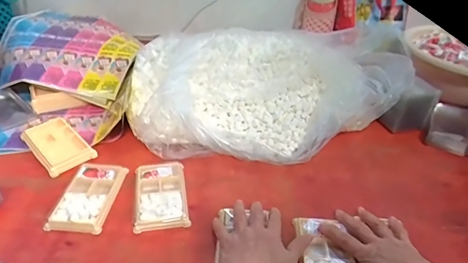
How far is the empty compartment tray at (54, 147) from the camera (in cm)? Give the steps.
Edge pixels: (21, 134), (97, 155)
Actual size ≈ 14.3 cm
Apparent size = √((97 − 21)² + (155 − 134)²) = 79 px
Focal length ≈ 360 px
Distance = focal length × actual size / apparent size = 360 × 14.3 / 79 = 65.2 cm
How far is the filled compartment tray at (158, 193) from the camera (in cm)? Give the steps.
Edge pixels: (161, 163), (161, 229)
Actual size ≈ 10.3 cm
Apparent size = 229 − 163 = 66 px
Distance = focal length × actual size / apparent size = 360 × 10.3 / 66 = 56.2 cm
